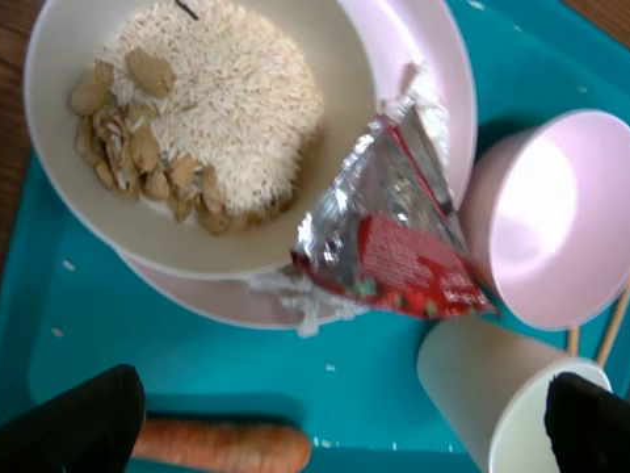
the round plate seen at x=407, y=30 in-plane gripper correction: right 3 cm / up 7 cm
left/right shift for the white bowl seen at x=175, y=248: left 7 cm
the round plate seen at x=407, y=30 forward distance from tips along the gripper's pointing direction: 16 cm
